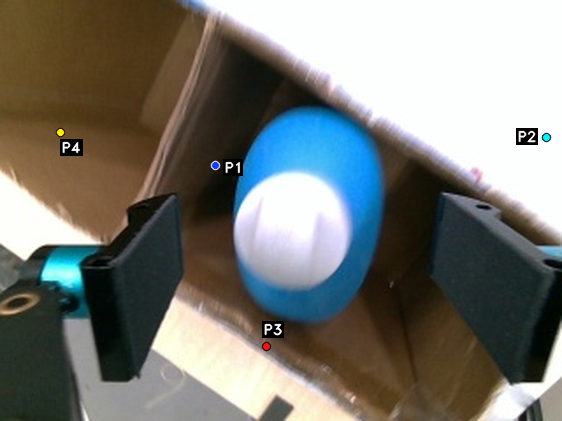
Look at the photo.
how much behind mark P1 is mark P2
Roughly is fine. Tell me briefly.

My estimate is 48 mm.

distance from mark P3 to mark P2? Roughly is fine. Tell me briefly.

Roughly 239 mm.

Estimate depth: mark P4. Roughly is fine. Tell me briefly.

I'd estimate 208 mm.

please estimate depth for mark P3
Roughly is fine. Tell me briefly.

Around 156 mm.

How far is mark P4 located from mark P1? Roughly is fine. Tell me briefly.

The distance is about 87 mm.

